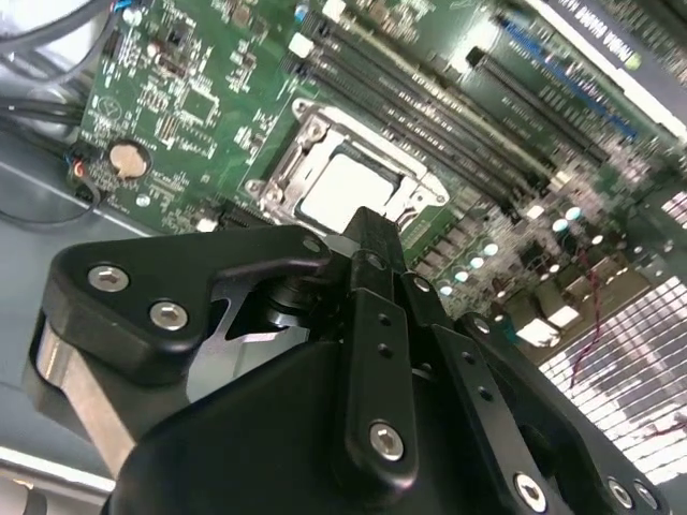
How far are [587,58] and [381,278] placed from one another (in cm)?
10.2

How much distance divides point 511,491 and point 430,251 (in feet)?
0.695

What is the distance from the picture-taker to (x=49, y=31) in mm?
157

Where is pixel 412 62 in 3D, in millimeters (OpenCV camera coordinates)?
(35, -94, 206)

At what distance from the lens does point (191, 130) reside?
0.765 feet

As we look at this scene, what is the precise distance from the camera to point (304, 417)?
7.1 centimetres

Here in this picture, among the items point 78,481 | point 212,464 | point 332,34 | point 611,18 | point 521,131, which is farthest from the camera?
point 521,131

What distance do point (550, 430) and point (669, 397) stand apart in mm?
312

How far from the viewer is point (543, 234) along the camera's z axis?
0.861 feet

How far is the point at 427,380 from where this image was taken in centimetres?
9.4

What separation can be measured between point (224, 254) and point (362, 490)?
0.183ft

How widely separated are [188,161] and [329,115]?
87 millimetres

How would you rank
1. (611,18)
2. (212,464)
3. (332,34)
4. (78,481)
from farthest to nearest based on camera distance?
(332,34) > (78,481) > (611,18) > (212,464)

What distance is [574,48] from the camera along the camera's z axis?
0.137 meters

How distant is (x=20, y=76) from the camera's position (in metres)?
0.226

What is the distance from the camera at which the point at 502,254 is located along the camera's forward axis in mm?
273

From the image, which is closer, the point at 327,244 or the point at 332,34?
the point at 327,244

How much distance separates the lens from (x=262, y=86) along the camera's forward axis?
21.8 cm

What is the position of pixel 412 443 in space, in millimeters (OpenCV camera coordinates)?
(11, 30, 67)

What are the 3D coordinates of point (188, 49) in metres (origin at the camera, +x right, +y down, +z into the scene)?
(-0.076, -0.102, 0.209)

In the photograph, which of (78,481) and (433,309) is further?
(78,481)

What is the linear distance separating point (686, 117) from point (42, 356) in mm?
201

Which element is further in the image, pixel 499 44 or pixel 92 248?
pixel 499 44
